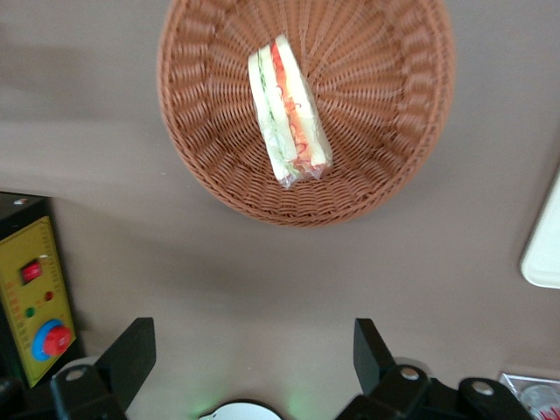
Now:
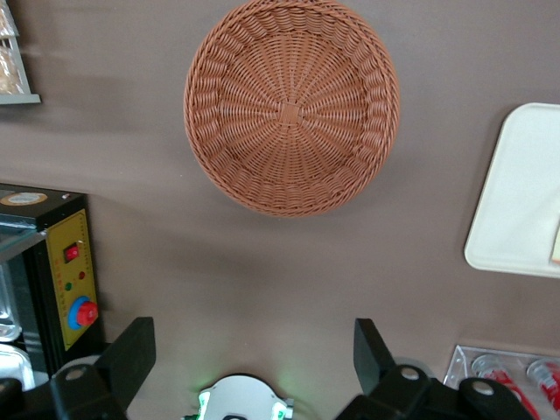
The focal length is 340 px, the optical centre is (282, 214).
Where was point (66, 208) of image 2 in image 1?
[21, 218]
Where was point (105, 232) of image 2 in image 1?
[76, 242]
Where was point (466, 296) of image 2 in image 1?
[519, 317]
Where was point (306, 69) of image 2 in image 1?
[322, 30]
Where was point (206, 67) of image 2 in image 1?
[186, 29]
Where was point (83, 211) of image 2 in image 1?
[46, 219]
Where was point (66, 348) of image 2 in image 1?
[32, 384]
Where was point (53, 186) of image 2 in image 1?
[7, 188]
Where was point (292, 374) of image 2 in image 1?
[304, 401]
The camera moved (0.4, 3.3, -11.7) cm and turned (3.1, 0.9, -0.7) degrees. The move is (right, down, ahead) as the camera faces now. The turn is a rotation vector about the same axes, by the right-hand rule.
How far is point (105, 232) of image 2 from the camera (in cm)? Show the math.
Same point in image 1: (76, 242)
Lens distortion: small
With the camera's turn undone = (76, 242) rotated by (-3.1, -0.9, 0.7) degrees = (67, 258)
Disparity in x = 67 - 105 = -38 px
Pixels from centre = 67 - 282 = -215 px
Depth = (focal length * move right - pixels from centre * move ahead) / disparity = (340 * 0.4 - (-215) * (-11.7)) / (-38) = (136 - 2515.5) / (-38) = -2379.5 / (-38) = 62.6 cm
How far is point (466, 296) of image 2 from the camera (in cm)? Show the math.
Same point in image 1: (519, 317)
Lens distortion: small
With the camera's turn undone = (519, 317) rotated by (-3.1, -0.9, 0.7) degrees = (514, 339)
Disparity in x = 514 - 466 = 48 px
Pixels from centre = 514 - 282 = 232 px
Depth = (focal length * move right - pixels from centre * move ahead) / disparity = (340 * 0.4 - 232 * (-11.7)) / 48 = (136 - (-2714.4)) / 48 = 2850.4 / 48 = 59.4 cm
